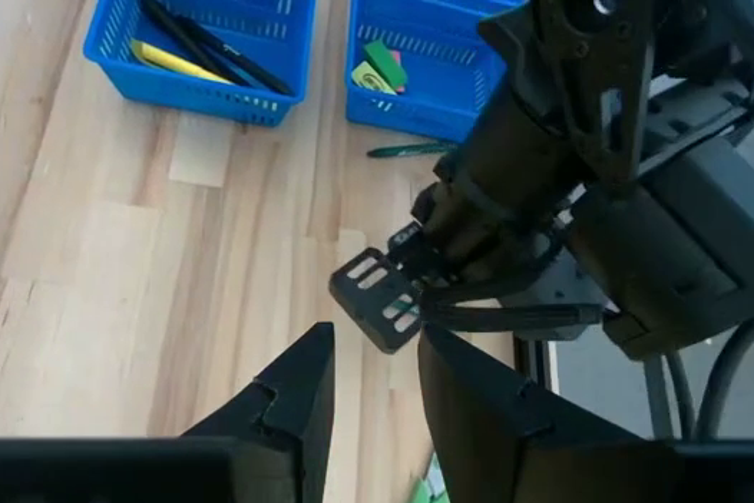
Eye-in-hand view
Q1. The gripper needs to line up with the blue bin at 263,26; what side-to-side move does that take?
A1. Left by 7.6 cm.

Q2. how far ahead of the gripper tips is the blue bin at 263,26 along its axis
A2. 35.7 cm.

